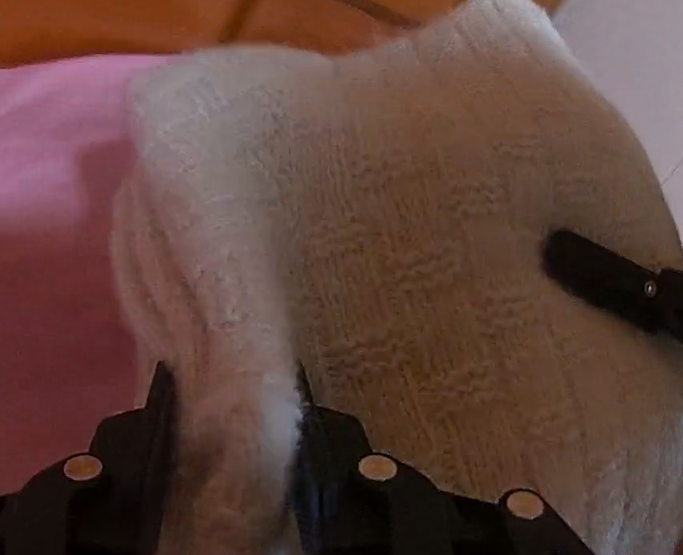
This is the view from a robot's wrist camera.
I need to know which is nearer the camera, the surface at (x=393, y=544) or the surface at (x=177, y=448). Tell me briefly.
Should be the surface at (x=393, y=544).
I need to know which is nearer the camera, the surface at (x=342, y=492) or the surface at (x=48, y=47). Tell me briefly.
Should be the surface at (x=342, y=492).
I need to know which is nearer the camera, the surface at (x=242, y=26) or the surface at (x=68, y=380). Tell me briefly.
Should be the surface at (x=68, y=380).
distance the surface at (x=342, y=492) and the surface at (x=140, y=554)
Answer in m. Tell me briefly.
Estimated: 0.03 m.
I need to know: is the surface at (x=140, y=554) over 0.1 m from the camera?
No.
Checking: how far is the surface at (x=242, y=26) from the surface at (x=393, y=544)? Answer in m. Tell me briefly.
I get 0.51 m.
